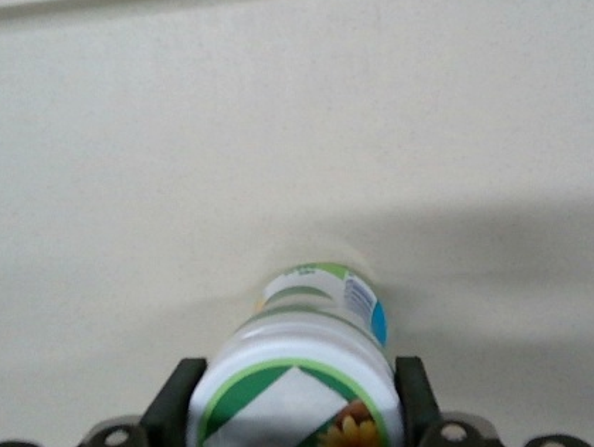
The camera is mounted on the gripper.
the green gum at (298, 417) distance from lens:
5 inches
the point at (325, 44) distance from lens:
8 inches
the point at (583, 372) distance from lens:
8 inches
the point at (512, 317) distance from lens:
8 inches
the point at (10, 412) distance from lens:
9 inches
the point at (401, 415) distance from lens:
5 inches
